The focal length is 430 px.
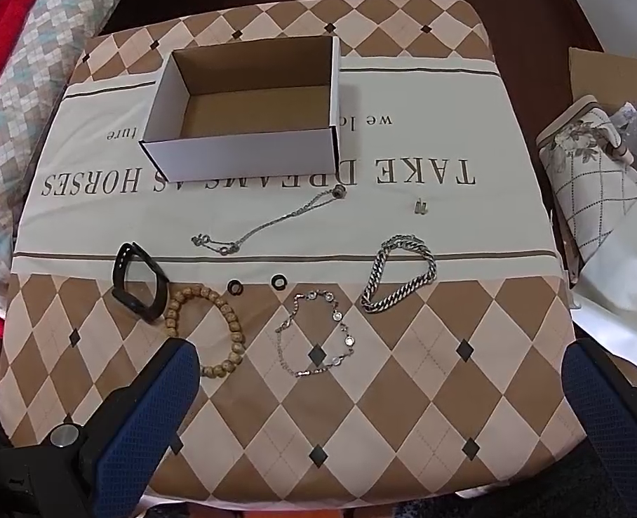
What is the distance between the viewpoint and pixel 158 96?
38.3cm

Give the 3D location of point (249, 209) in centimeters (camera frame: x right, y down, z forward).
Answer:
(-6.5, -4.5, 40.3)

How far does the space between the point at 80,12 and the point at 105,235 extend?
1.573 ft

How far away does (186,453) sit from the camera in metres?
0.33

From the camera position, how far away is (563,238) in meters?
0.71

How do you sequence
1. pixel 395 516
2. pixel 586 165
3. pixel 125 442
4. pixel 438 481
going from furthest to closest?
pixel 586 165 > pixel 395 516 > pixel 438 481 > pixel 125 442

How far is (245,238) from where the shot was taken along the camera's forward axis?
15.39 inches

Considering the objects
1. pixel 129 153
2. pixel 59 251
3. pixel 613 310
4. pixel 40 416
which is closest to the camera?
pixel 40 416

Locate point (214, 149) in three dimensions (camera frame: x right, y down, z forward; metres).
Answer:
(-0.094, -0.095, 0.369)

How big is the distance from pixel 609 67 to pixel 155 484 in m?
1.01

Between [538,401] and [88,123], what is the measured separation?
0.57 m

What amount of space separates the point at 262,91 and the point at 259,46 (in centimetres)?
6.2

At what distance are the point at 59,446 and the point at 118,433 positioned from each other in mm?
14

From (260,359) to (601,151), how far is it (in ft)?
2.27

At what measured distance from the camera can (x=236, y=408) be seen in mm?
340

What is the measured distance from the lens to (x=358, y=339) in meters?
0.35

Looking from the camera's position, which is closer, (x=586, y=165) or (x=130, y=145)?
(x=130, y=145)

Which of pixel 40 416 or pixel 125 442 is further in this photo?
pixel 40 416

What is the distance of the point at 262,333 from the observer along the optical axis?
36.0 centimetres

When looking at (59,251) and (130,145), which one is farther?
(130,145)

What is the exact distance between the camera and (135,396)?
87 mm

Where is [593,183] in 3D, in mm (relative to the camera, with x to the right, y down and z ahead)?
(474, -124, 632)

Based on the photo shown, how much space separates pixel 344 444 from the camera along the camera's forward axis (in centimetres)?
32.2
